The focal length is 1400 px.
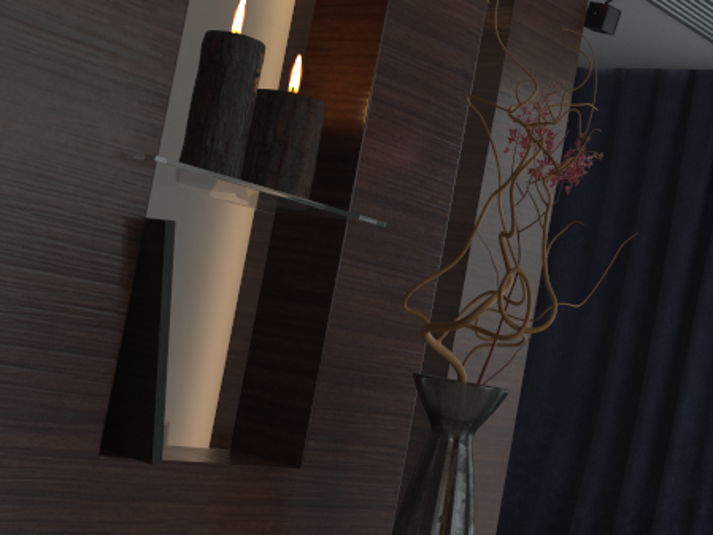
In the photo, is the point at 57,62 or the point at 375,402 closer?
the point at 57,62

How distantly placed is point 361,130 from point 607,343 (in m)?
4.87

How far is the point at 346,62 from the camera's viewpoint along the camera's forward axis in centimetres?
155

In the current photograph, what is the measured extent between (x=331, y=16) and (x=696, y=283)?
471cm

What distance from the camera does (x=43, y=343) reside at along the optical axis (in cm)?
123

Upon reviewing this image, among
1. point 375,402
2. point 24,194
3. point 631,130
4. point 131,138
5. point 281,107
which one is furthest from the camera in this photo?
point 631,130

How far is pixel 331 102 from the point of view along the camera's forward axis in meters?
1.55

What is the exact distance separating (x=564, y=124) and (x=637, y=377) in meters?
1.52

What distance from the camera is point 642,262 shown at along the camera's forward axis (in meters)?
6.12

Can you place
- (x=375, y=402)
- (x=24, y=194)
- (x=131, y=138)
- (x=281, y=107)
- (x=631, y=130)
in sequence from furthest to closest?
(x=631, y=130), (x=375, y=402), (x=281, y=107), (x=131, y=138), (x=24, y=194)

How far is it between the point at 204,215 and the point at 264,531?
3.98m

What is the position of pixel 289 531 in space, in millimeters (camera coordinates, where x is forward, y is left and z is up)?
(1494, 70, -277)

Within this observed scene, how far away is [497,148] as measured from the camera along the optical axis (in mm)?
4794

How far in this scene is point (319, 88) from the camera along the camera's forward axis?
1566 millimetres

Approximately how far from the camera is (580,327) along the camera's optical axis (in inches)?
247

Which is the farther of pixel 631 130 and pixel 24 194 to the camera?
pixel 631 130

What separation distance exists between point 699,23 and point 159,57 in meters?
4.37

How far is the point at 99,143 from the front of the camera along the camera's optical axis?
1.25m

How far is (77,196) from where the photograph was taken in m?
1.24

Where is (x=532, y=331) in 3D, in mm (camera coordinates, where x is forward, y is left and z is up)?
(1299, -164, -59)

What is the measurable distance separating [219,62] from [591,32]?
15.0 feet

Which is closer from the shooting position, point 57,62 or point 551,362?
point 57,62

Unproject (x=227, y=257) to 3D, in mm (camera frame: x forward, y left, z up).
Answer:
(5504, 499, 39)
